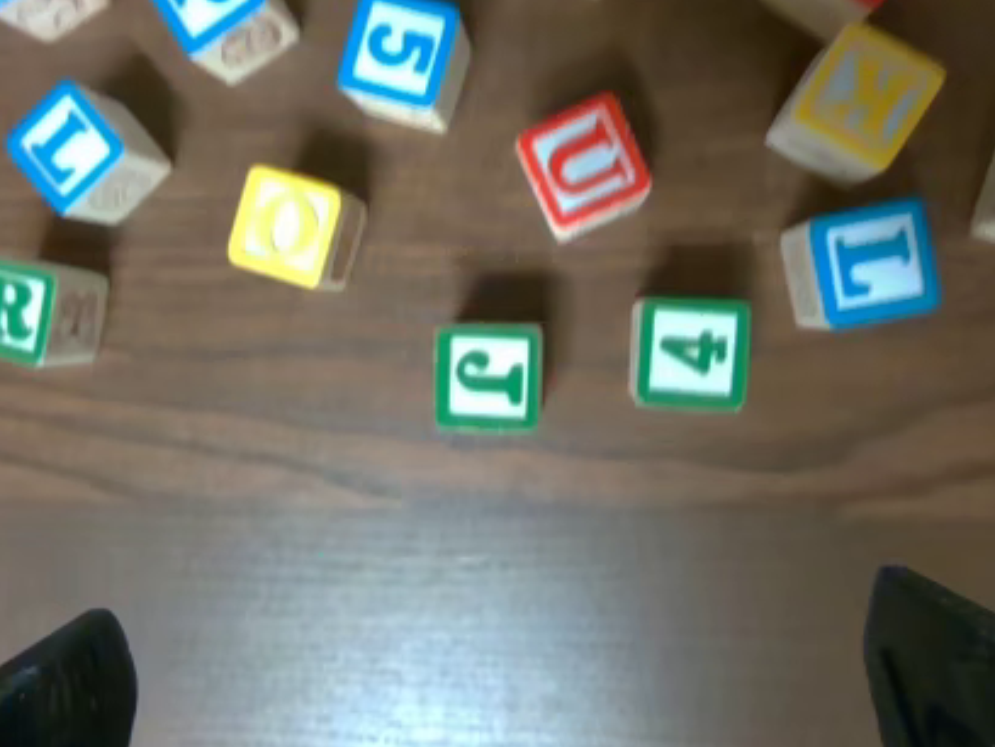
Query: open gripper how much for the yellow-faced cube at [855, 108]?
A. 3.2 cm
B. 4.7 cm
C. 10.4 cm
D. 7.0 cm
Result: A
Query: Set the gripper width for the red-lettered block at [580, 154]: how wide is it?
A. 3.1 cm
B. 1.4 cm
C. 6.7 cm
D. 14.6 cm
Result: A
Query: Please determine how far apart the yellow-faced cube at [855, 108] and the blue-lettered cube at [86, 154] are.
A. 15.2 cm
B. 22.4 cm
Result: B
